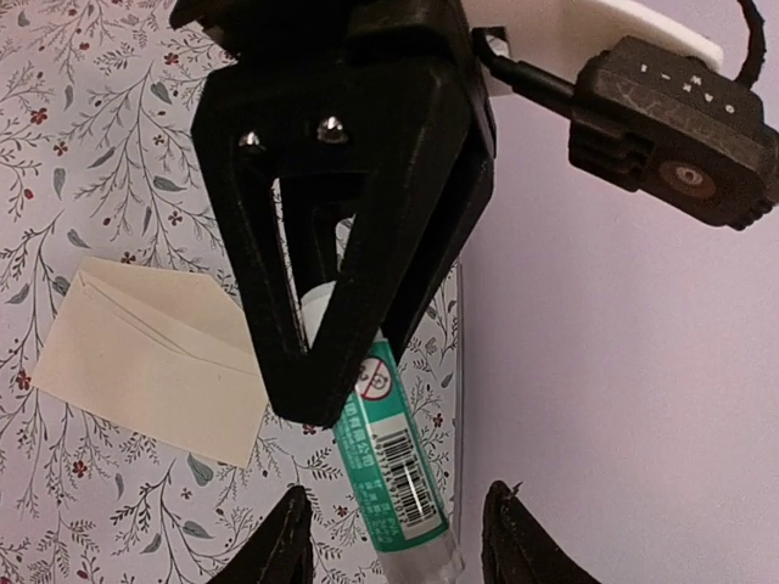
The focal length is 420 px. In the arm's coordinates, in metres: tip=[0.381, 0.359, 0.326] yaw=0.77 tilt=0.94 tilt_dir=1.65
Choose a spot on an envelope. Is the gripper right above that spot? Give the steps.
Envelope: pixel (150, 352)
Going straight down, the gripper lands at: (396, 501)
Offset right in the picture ≈ -0.017 m
Offset up in the picture ≈ 0.054 m
Picture right, in the arm's axes = (cos(yaw), sin(yaw)) = (cos(0.77), sin(0.77)) = (0.718, 0.696)
Picture up, in the arm's axes = (-sin(yaw), cos(yaw)) = (-0.696, 0.718)
Move = offset right × picture right + offset up × picture up = -0.017 × (0.718, 0.696) + 0.054 × (-0.696, 0.718) = (-0.050, 0.027) m
Target = tip + move = (0.381, 0.359) + (-0.050, 0.027) = (0.331, 0.386) m
Distance to move = √((-0.050)² + 0.027²) = 0.057 m
Lined up (within 0.02 m)? 0.057 ≥ 0.02, so no
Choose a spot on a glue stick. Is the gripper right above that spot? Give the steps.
Glue stick: pixel (377, 437)
Going straight down, the gripper lands at: (396, 501)
Offset right in the picture ≈ -0.010 m
Offset up in the picture ≈ 0.018 m
Picture right, in the arm's axes = (cos(yaw), sin(yaw)) = (cos(0.77), sin(0.77)) = (0.718, 0.696)
Picture up, in the arm's axes = (-sin(yaw), cos(yaw)) = (-0.696, 0.718)
Move = offset right × picture right + offset up × picture up = -0.010 × (0.718, 0.696) + 0.018 × (-0.696, 0.718) = (-0.020, 0.006) m
Target = tip + move = (0.381, 0.359) + (-0.020, 0.006) = (0.361, 0.365) m
Distance to move = √((-0.020)² + 0.006²) = 0.021 m
Lined up (within 0.02 m)? 0.021 ≥ 0.02, so no
